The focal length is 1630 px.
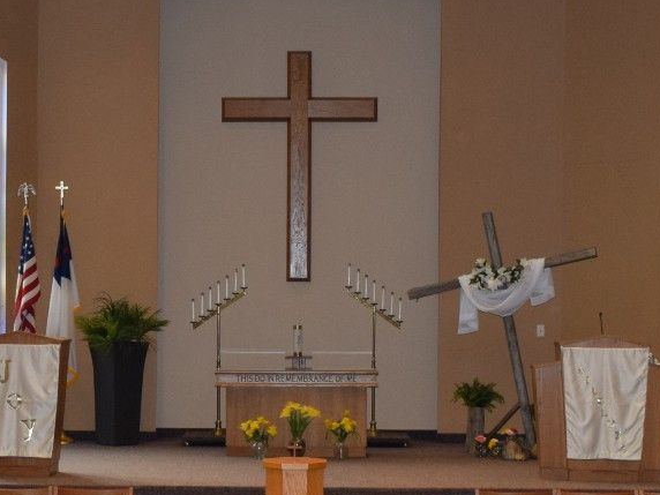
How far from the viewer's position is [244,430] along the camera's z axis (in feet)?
32.3

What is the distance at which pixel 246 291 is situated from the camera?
1377 centimetres

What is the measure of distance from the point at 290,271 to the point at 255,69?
1.74 m

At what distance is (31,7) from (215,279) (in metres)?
2.72

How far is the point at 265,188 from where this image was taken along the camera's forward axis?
13796 mm

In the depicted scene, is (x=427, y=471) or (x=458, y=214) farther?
(x=458, y=214)

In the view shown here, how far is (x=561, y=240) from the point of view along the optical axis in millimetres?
13499

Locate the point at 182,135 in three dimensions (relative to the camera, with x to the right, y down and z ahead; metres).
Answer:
(-1.25, -0.95, 13.86)

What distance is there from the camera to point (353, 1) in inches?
548

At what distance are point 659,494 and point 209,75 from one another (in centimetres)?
773

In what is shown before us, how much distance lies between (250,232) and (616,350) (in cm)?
474

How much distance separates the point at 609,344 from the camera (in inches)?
387

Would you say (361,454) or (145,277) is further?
(145,277)

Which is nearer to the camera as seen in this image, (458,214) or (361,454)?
(361,454)

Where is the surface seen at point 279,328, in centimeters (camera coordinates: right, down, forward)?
(-43, 68, 1375)

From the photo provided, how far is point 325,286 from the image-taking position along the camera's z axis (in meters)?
13.8

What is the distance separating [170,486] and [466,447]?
3.68 m

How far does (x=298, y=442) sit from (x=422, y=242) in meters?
4.81

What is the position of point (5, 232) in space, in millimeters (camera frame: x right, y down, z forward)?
(-2653, -123, 13206)

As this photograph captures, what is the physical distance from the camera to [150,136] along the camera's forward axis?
13.5m

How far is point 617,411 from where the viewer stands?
9.77 meters
